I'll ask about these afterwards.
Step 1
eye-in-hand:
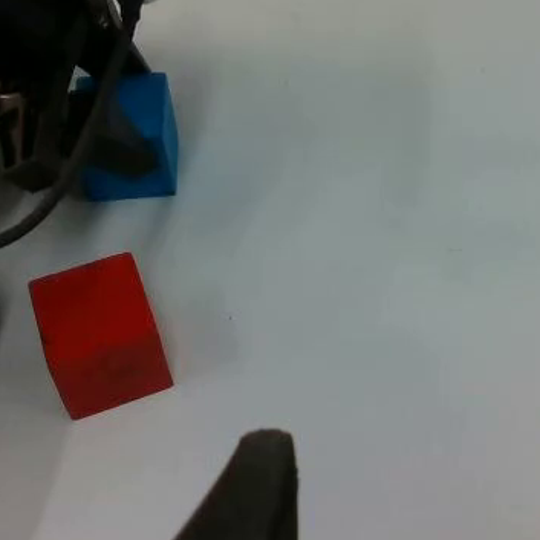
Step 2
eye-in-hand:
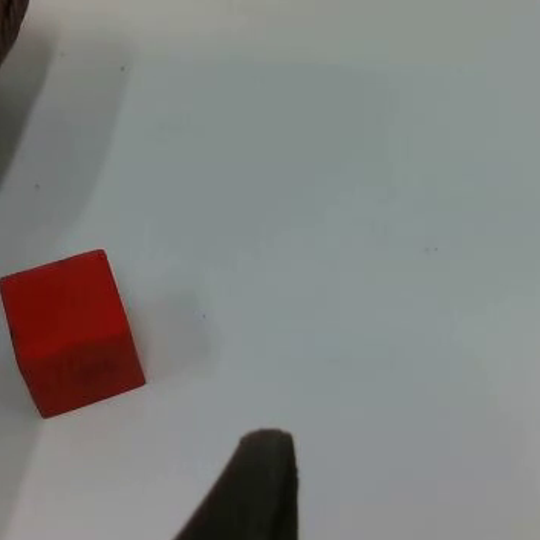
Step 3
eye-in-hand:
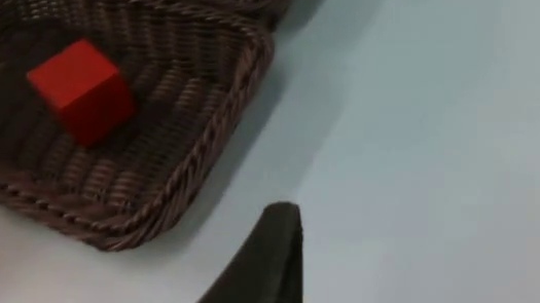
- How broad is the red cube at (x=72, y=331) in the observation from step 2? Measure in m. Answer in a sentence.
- The true width of the red cube at (x=72, y=331) in the observation from step 2 is 0.047 metres.
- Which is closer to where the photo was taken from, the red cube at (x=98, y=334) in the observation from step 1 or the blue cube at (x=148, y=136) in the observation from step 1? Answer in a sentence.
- Out of the red cube at (x=98, y=334) in the observation from step 1 and the blue cube at (x=148, y=136) in the observation from step 1, closest to the camera is the red cube.
